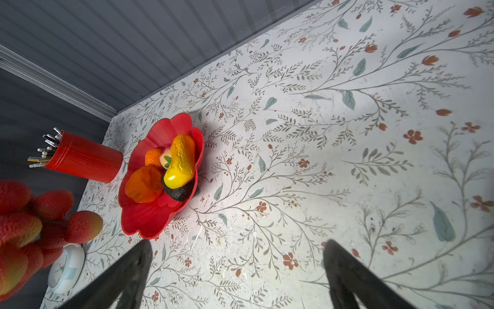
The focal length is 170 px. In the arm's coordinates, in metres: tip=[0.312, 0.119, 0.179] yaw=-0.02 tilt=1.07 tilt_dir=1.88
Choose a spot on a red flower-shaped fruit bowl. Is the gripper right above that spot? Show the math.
Red flower-shaped fruit bowl: pixel (146, 218)
Where the gripper would land: (302, 251)
Offset right in the image ≈ -0.311 m
Offset up in the image ≈ 0.063 m
Image right, in the arm's axes = (cos(yaw), sin(yaw)) = (cos(-0.02), sin(-0.02)) = (1.000, -0.020)
Image up, in the arm's axes = (-sin(yaw), cos(yaw)) = (0.020, 1.000)
Move = offset right × image right + offset up × image up = -0.311 × (1.000, -0.020) + 0.063 × (0.020, 1.000) = (-0.310, 0.069) m
New position = tip + move = (0.312, 0.119) + (-0.310, 0.069) = (0.002, 0.188) m
Length of the move = √((-0.310)² + 0.069²) = 0.318 m
Lined up (within 0.02 m)? 0.318 ≥ 0.02, so no
